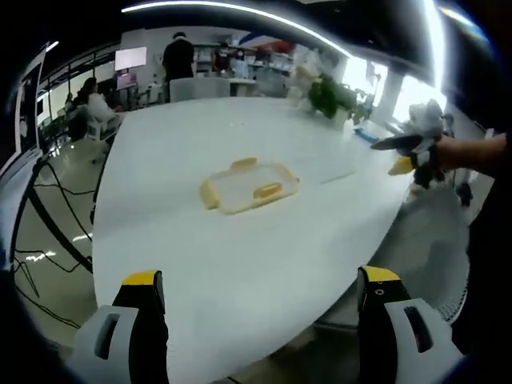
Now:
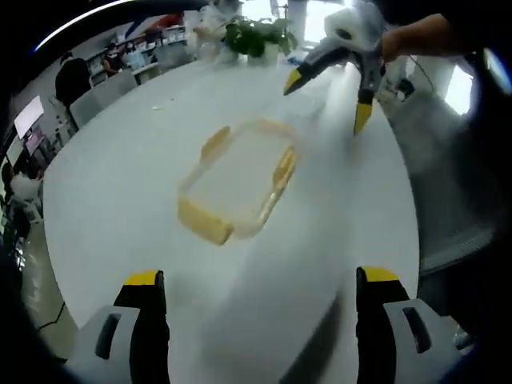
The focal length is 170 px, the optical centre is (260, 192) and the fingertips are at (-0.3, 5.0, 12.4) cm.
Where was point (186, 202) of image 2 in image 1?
[206, 183]
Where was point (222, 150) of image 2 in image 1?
[246, 170]
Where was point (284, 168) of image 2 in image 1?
[265, 192]
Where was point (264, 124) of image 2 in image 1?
[281, 168]
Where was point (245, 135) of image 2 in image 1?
[266, 169]
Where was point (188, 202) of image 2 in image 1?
[207, 183]
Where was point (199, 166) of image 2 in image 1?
[228, 171]
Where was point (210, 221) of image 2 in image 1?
[211, 195]
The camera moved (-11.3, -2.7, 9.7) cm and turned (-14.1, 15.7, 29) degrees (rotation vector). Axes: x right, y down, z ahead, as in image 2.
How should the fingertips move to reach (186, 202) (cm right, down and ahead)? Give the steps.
Same point in image 1: (206, 183)
Lens distortion: small
Without the rotation = (206, 183) rotated by (14.1, -15.7, -29) degrees = (140, 183)
Parallax in x = 140 - 186 = -46 px
Pixels from centre = 140 - 260 = -120 px
Depth = (focal length × move right - pixels from centre × move ahead) / parallax = (170 × (-11.3) - (-120) × 9.7) / (-46) = (-1921 - (-1164)) / (-46) = -757 / (-46) = 16.5 cm
Right of the camera ≈ -7.7 cm
Down from the camera ≈ 1.1 cm
Offset = (right, down, depth) - fingertips = (-7.7, 1.1, 16.5) - (-0.3, 5.0, 12.4) = (-7.4, -3.9, 4.1) cm
Is that point where the fingertips would close? no
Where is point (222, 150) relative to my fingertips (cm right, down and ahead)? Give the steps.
Same point in image 1: (246, 170)
Lens distortion: small
Without the rotation = (246, 170) rotated by (14.1, -15.7, -29) degrees = (174, 147)
Parallax in x = 174 - 222 = -48 px
Pixels from centre = 174 - 260 = -86 px
Depth = (focal length × move right - pixels from centre × move ahead) / parallax = (170 × (-11.3) - (-86) × 9.7) / (-48) = (-1921 - (-834.2)) / (-48) = -1086.8 / (-48) = 22.6 cm
Right of the camera ≈ -5.3 cm
Down from the camera ≈ -5.9 cm
Offset = (right, down, depth) - fingertips = (-5.3, -5.9, 22.6) - (-0.3, 5.0, 12.4) = (-5.0, -10.9, 10.2) cm
Is that point where the fingertips would close? no
